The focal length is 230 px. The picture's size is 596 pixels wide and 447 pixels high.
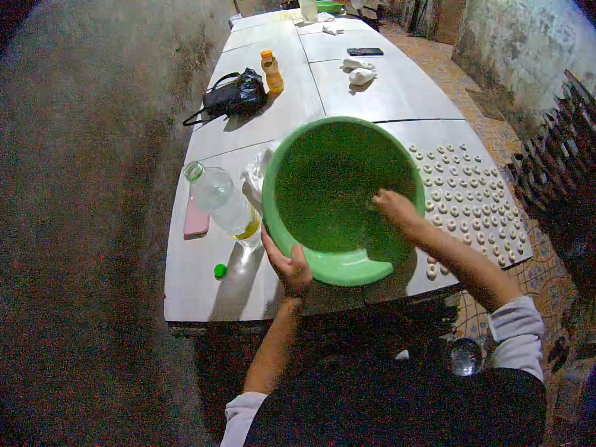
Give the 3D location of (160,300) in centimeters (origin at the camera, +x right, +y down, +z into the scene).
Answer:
(-36.4, 19.8, 49.7)

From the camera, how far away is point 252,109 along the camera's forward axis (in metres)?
0.724

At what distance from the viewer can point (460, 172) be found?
485 mm

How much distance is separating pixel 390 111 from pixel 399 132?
0.352ft

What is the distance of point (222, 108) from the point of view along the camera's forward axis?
756mm

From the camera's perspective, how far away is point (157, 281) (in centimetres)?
51.4

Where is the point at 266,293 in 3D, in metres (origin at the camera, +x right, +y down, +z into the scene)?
(-0.068, 0.148, 0.471)

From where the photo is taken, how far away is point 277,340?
0.340 m

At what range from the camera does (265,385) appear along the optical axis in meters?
0.332

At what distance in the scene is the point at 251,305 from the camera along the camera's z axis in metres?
0.465

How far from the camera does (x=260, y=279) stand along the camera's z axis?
482 millimetres

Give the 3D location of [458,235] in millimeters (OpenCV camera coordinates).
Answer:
(363, 24, 426)

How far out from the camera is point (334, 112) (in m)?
0.653
